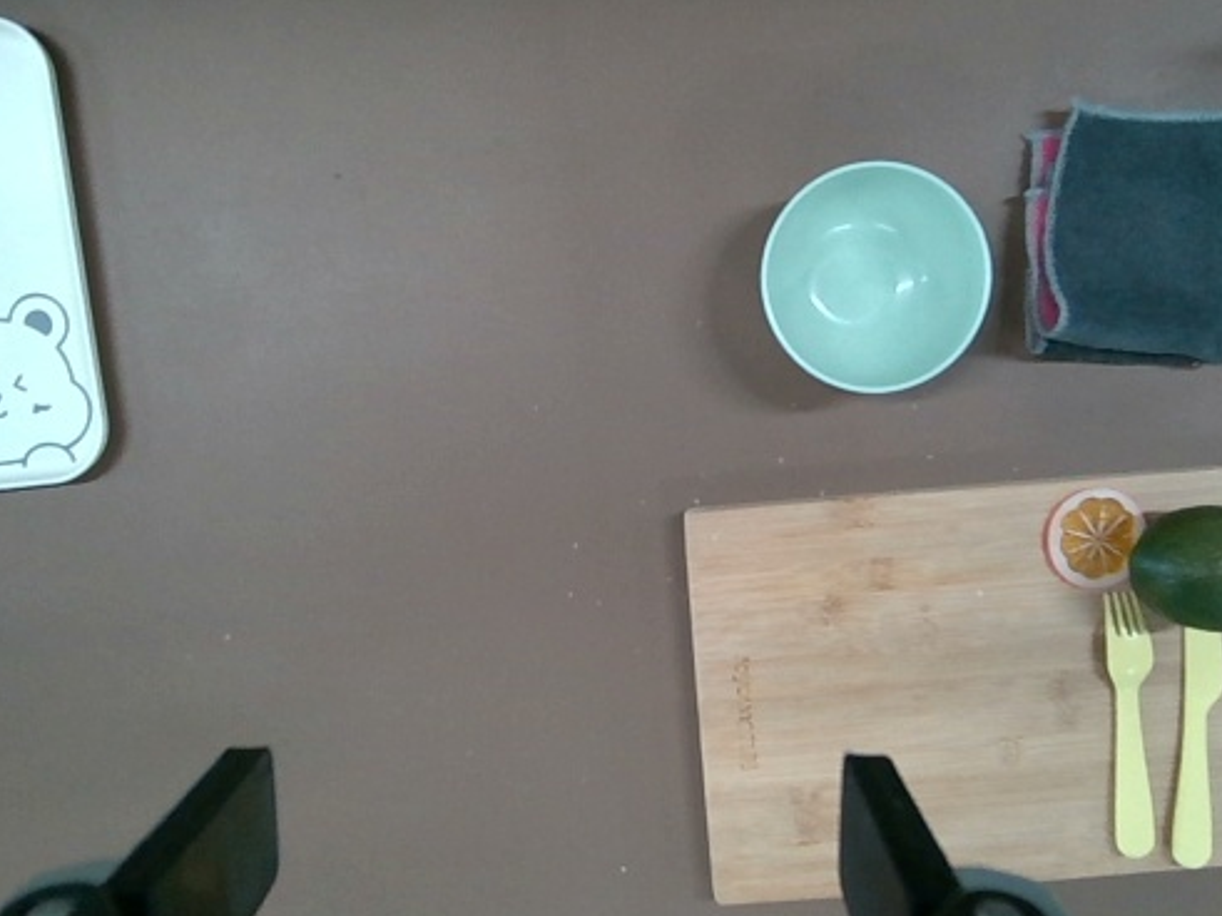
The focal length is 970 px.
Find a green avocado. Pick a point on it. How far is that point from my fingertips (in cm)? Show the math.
Where the fingertips would meet: at (567, 777), depth: about 16.4 cm
Green avocado: at (1208, 566), depth: about 49.3 cm
Forward = object depth - fingertip depth = 49.3 - 16.4 = 32.9 cm
Right of the fingertips: about 30.9 cm
Down from the fingertips: about 1.2 cm
Total distance = sqrt(forward^2 + right^2 + down^2) = sqrt(32.9^2 + 30.9^2 + 1.2^2) = 45.2 cm
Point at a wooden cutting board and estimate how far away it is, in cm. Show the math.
Pixel: (904, 628)
Edges: (969, 488), (999, 868)
Span in the image = sqrt((999 - 969)^2 + (868 - 488)^2) = 381 px
Actual span: about 22.8 cm
Distance = focal length * actual span / span in the image = 970 * 22.8 / 381 = 58.0 cm
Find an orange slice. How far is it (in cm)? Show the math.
Pixel: (1098, 523)
Edges: (1075, 583), (1108, 489)
Span in the image = sqrt((1108 - 1075)^2 + (583 - 489)^2) = 100 px
Actual span: about 5.7 cm
Distance = focal length * actual span / span in the image = 970 * 5.7 / 100 = 55.3 cm
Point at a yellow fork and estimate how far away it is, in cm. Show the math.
Pixel: (1131, 658)
Edges: (1126, 590), (1139, 856)
Span in the image = sqrt((1139 - 1126)^2 + (856 - 590)^2) = 266 px
Actual span: about 15.9 cm
Distance = focal length * actual span / span in the image = 970 * 15.9 / 266 = 58.0 cm
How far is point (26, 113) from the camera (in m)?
0.546
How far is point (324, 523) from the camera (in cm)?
56.9
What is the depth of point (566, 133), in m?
0.549
